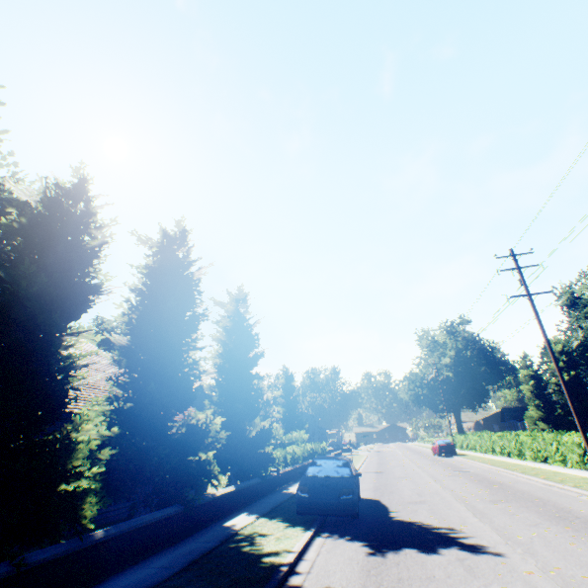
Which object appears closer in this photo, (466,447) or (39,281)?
(39,281)

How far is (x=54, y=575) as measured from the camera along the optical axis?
5131 mm

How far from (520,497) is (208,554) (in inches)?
437

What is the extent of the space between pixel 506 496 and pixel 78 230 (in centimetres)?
1633

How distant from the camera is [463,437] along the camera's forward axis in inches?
1512

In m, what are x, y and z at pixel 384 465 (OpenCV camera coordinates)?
(7.57, 14.39, 26.21)

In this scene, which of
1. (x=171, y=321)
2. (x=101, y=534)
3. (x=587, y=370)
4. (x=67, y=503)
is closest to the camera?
(x=67, y=503)

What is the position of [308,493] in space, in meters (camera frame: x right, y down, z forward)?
(0.45, 6.14, 9.62)

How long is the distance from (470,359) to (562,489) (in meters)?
56.5

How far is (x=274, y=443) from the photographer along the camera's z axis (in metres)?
29.8

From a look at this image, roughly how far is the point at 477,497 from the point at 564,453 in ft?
34.1

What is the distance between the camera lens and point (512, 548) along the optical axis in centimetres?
648

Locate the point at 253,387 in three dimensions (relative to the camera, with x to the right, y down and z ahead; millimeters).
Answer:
(-2082, 4834, 16106)

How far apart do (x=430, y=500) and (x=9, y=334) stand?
13710 millimetres

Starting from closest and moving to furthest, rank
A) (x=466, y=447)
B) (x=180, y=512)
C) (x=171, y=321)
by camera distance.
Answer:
(x=180, y=512) → (x=171, y=321) → (x=466, y=447)

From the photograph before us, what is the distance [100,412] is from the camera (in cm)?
995

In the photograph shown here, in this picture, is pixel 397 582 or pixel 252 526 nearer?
pixel 397 582

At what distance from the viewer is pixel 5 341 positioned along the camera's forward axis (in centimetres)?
596

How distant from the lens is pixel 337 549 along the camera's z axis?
23.1 feet

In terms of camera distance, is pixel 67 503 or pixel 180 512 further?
pixel 180 512

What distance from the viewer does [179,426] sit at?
34.9 feet

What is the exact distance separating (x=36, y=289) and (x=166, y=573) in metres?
6.24

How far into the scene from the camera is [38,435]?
6.91m
